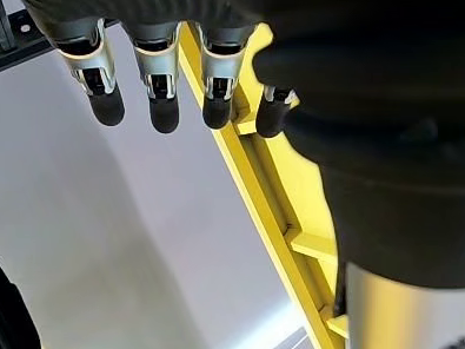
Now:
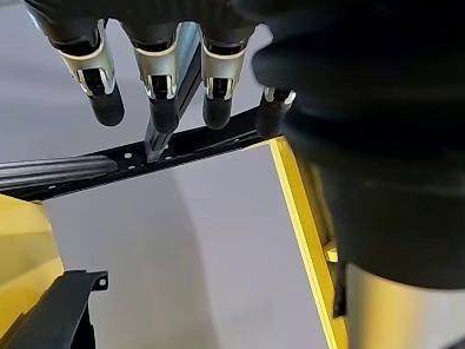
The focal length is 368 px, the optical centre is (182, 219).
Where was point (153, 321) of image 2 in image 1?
[85, 244]
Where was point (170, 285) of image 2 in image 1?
[94, 205]
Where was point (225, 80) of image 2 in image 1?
on the gripper
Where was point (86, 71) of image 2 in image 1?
on the gripper
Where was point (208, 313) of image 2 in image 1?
[141, 224]
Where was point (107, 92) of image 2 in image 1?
on the gripper
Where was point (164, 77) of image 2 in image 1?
on the gripper
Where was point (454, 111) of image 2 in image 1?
on the gripper
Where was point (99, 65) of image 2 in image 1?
on the gripper
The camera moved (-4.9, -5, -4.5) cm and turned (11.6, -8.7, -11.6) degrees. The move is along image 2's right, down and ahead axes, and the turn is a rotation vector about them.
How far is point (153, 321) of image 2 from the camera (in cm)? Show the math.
Same point in image 1: (85, 244)
Lens distortion: small
Corrected for the turn = (85, 244) rotated by (-11.6, 8.7, 11.6) degrees = (130, 304)
Parallax in x = 130 - 153 = -23 px
Pixels from centre = 130 - 182 = -52 px
Depth = (focal length * move right - pixels from centre * move ahead) / parallax = (368 * (-4.9) - (-52) * (-4.5)) / (-23) = (-1803.2 - 234) / (-23) = -2037.2 / (-23) = 88.6 cm
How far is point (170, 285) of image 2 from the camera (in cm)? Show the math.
Same point in image 1: (94, 205)
Lens distortion: small
Corrected for the turn = (94, 205) rotated by (-11.6, 8.7, 11.6) degrees = (148, 267)
Parallax in x = 148 - 170 = -22 px
Pixels from centre = 148 - 182 = -34 px
Depth = (focal length * move right - pixels from centre * move ahead) / parallax = (368 * (-4.9) - (-34) * (-4.5)) / (-22) = (-1803.2 - 153) / (-22) = -1956.2 / (-22) = 88.9 cm
